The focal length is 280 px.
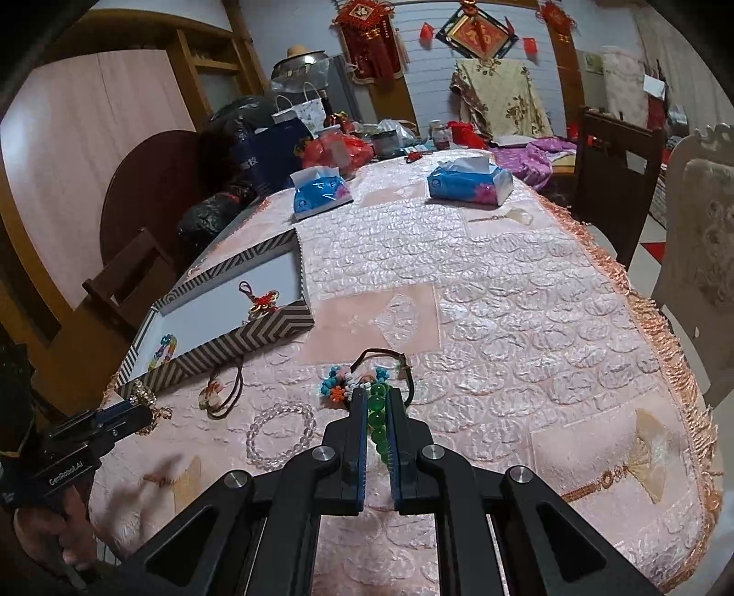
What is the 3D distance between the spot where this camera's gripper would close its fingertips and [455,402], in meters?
0.10

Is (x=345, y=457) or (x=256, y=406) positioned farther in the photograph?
(x=256, y=406)

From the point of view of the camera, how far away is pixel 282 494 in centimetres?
6.1

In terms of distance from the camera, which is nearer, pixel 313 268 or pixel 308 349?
pixel 308 349

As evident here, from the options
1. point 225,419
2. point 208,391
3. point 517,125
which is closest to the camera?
point 225,419

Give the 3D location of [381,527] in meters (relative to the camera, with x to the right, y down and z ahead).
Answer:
(0.008, 0.127, 0.146)

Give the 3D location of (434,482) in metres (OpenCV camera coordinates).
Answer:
(0.018, 0.044, 0.070)

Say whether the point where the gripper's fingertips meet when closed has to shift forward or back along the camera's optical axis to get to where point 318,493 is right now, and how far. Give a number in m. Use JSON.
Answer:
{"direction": "back", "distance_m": 0.063}

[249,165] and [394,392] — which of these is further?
[249,165]

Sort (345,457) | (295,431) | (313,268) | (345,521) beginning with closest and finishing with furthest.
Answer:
1. (345,457)
2. (345,521)
3. (295,431)
4. (313,268)

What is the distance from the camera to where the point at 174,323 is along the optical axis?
42.1 cm

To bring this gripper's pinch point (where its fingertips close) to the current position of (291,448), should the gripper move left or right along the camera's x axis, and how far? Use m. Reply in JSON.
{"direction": "left", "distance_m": 0.062}

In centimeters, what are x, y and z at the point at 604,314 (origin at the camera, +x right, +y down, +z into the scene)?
(22.6, -1.1, 20.2)

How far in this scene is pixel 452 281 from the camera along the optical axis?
0.30 metres

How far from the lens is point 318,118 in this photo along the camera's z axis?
945mm

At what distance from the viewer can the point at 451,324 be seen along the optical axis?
25.4cm

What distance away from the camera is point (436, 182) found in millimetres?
446

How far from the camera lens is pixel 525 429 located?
163 millimetres

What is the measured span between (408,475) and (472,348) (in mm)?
174

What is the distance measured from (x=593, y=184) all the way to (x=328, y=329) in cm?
95.0

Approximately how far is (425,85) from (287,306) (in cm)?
292.6

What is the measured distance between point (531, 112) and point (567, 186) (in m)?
1.36

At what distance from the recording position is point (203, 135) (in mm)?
1138

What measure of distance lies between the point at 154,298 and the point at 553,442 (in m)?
1.13

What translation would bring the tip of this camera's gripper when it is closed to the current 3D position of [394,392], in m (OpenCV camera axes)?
(0.010, -0.008, -0.012)

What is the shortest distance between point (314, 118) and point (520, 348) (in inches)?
47.49

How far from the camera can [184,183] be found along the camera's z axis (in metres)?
1.12
